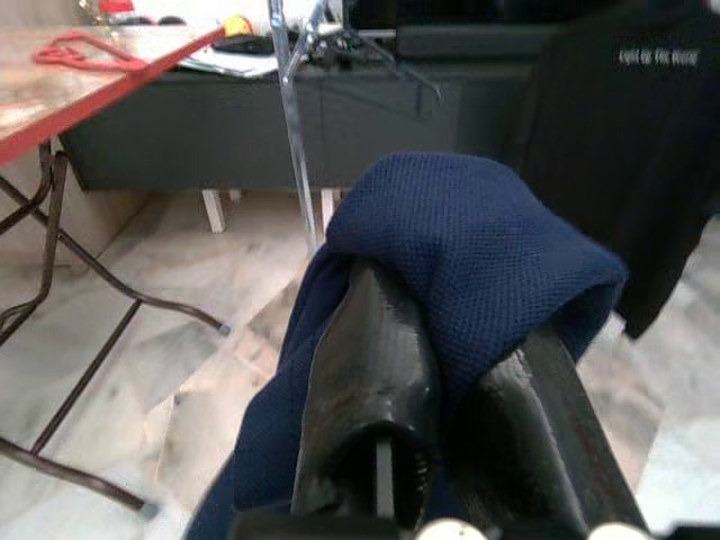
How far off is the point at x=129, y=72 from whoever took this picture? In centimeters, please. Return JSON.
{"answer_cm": 55.9}
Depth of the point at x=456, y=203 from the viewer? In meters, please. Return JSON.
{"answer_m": 0.069}
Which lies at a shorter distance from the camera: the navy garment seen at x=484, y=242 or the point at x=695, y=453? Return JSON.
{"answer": "navy garment seen at x=484, y=242"}
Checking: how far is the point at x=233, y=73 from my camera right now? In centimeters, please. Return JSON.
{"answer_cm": 116.1}
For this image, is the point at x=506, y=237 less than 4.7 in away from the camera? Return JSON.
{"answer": true}
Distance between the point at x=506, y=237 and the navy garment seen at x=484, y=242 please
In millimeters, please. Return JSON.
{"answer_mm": 3}
